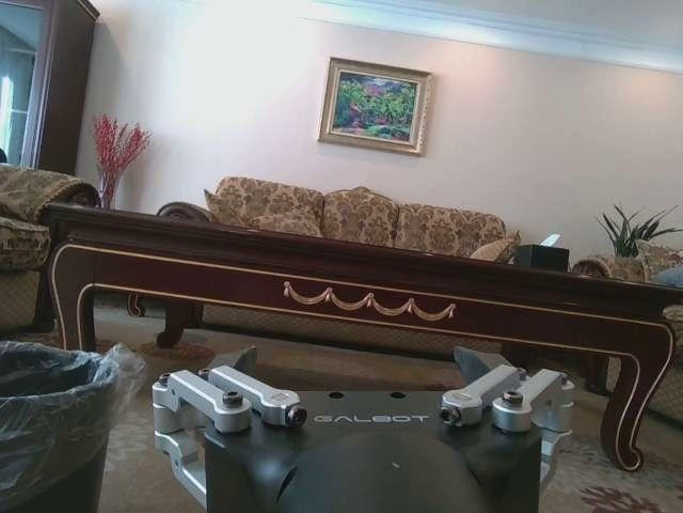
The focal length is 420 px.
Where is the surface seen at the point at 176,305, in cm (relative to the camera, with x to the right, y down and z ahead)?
(-68.2, 19.6, 178.5)

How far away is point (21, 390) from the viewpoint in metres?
0.613

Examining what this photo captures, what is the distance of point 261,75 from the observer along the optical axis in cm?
316.8

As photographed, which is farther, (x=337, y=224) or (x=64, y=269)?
(x=337, y=224)

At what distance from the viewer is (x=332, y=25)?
3.184 m

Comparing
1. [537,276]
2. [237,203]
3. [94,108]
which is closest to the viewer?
[537,276]

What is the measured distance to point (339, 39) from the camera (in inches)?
125.41

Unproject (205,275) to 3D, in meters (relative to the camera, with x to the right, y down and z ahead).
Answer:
(-0.340, 0.042, 1.086)

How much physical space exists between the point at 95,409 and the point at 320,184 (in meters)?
2.777

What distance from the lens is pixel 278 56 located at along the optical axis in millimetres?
3172

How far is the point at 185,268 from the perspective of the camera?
1.084 m

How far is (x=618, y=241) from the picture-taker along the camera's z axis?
2987mm

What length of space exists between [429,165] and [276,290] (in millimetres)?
2412

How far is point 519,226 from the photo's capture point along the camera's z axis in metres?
3.194

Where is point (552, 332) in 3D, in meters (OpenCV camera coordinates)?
(0.577, 0.197, 1.110)

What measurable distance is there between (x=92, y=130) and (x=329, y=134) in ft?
5.872

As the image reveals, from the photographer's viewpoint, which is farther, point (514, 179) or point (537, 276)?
point (514, 179)

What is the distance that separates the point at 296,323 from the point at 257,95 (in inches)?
74.23

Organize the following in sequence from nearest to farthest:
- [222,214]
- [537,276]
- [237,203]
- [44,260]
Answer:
1. [537,276]
2. [44,260]
3. [222,214]
4. [237,203]

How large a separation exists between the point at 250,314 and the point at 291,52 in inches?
82.90

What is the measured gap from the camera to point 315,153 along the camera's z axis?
3.180m

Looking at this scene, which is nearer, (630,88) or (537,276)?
(537,276)

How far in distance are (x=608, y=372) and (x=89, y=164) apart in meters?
3.573
